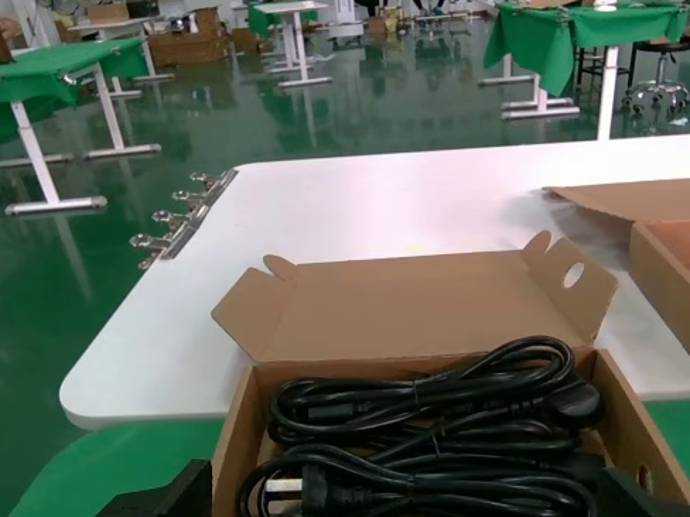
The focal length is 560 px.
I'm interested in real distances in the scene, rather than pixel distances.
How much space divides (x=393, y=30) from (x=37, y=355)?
199.56 inches

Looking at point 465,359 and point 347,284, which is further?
point 347,284

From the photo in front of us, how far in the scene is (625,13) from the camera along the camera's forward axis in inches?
87.80

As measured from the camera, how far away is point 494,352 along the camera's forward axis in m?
0.36

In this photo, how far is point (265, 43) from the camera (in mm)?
5872

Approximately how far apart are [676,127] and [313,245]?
3.09 metres

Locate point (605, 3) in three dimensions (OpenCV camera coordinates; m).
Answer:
(1.193, -1.168, 2.454)

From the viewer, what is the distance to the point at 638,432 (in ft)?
0.99

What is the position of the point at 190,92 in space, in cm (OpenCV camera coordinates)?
(-141.4, -152.5, 517.6)

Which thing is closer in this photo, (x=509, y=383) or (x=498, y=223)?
(x=509, y=383)

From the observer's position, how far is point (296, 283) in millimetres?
559

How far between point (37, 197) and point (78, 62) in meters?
0.87

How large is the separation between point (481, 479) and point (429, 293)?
216 millimetres

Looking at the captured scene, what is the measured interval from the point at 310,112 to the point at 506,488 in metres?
4.04

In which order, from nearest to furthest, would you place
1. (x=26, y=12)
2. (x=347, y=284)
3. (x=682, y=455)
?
(x=682, y=455), (x=347, y=284), (x=26, y=12)

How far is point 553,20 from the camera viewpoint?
7.818 feet

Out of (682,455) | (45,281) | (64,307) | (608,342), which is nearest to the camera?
(682,455)

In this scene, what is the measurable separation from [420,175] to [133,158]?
3.17m

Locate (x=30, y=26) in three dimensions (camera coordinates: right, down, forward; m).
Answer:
(-2.557, -1.895, 4.643)

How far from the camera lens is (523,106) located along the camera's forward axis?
361.0 cm

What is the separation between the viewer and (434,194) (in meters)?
0.74

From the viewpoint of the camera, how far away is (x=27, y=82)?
2.49 metres

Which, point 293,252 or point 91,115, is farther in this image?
point 91,115
